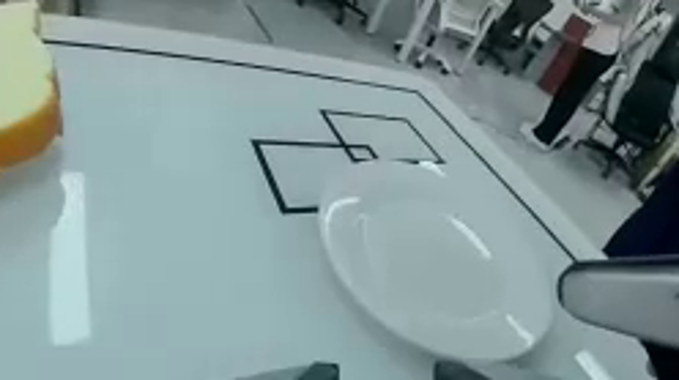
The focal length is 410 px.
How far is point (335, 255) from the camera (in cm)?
20.0
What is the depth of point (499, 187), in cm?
36.6
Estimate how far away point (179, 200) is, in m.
0.195
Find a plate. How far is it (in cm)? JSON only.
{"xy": [420, 252], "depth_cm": 23.9}
